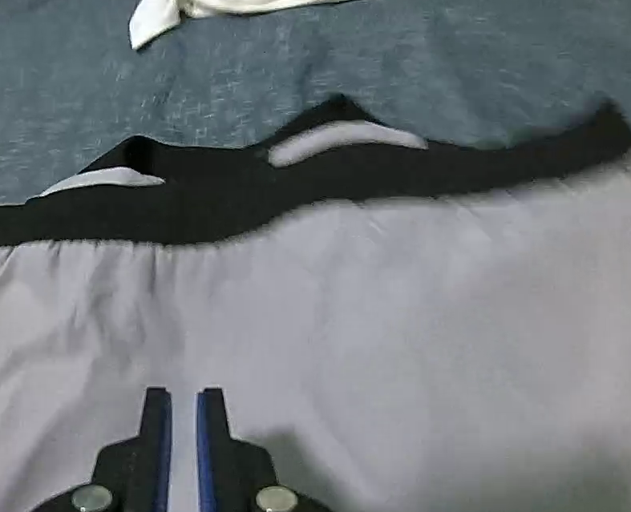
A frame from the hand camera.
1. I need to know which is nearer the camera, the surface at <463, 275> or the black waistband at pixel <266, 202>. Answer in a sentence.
The surface at <463, 275> is nearer.
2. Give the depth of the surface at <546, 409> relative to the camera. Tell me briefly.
Maybe 143 mm.
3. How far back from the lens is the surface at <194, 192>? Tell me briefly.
242 mm or so.
